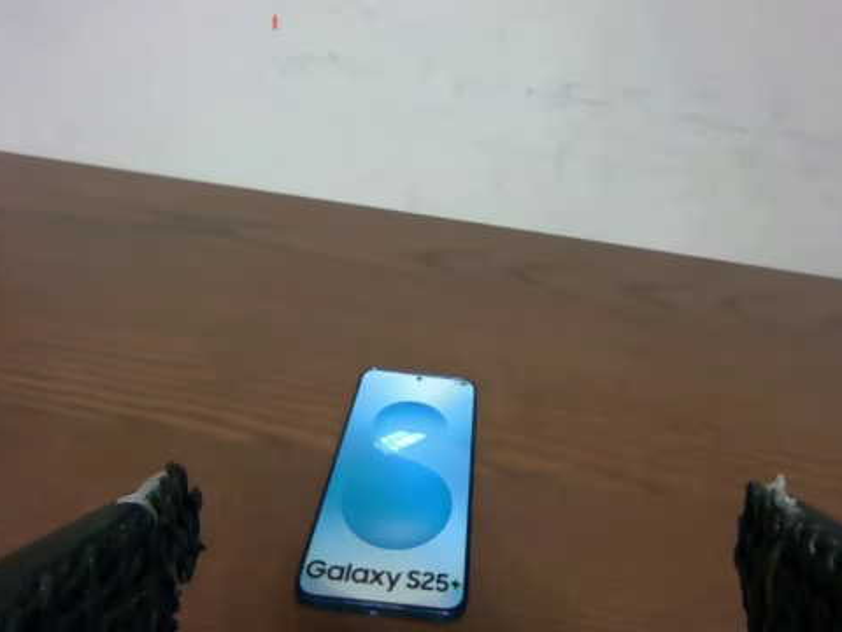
### Horizontal alignment with the phone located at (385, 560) requires moving which way, left or right?
Left

### Along the approach vector, what's the offset from the TCP to the phone? No need to be exact. Write numbers in words.
One hundred twelve millimetres

### How far up or down in the gripper frame must the TCP shift to be aligned with the phone? No need to be exact. Write numbers in words.
Down: one hundred forty millimetres

